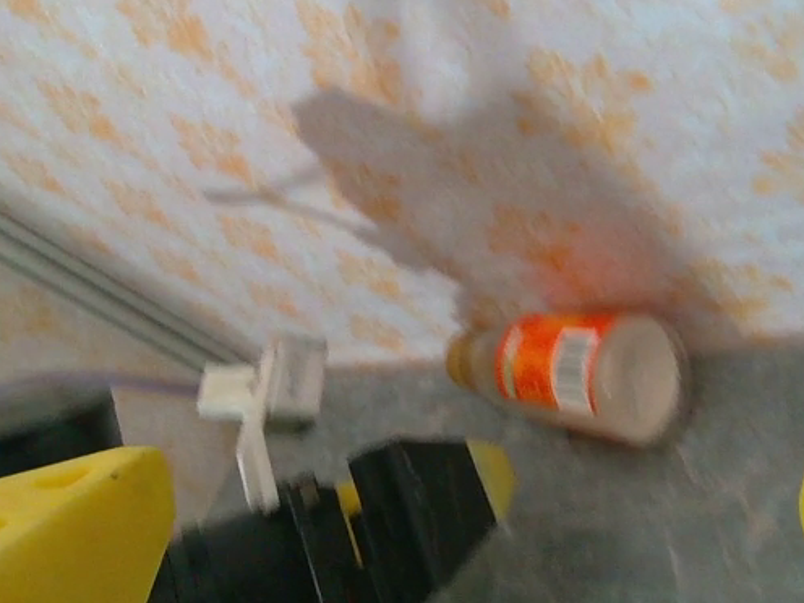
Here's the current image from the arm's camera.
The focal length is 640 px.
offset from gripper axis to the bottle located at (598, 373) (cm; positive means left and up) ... (-5, -10)
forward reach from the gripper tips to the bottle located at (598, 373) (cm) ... 15
